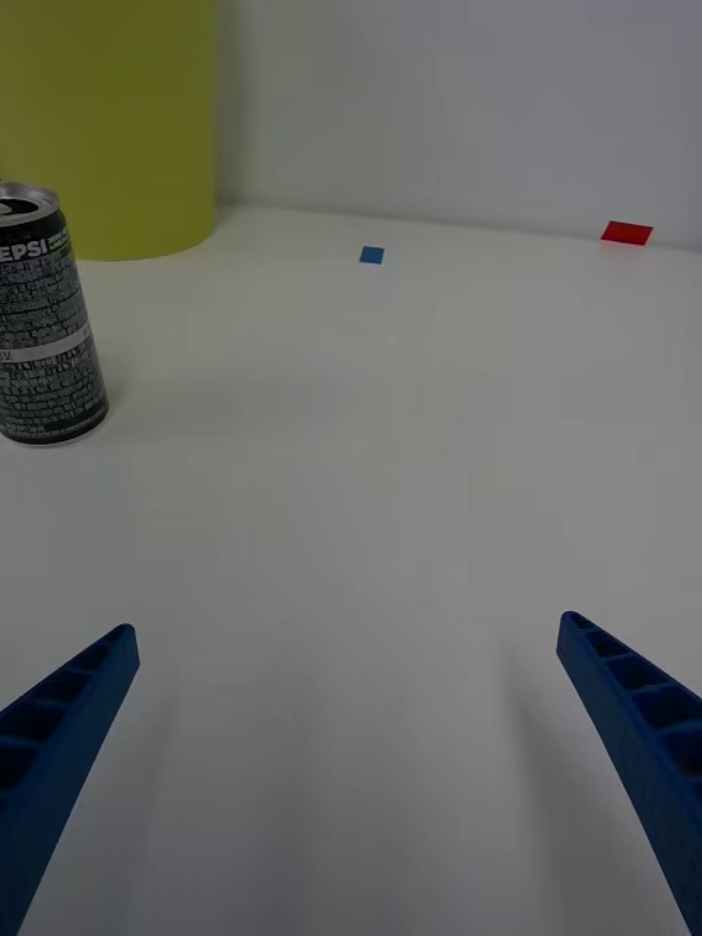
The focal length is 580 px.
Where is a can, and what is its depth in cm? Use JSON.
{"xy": [50, 369], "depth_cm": 24.7}
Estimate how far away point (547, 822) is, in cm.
15.8
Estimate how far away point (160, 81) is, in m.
0.38
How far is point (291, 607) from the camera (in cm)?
20.8
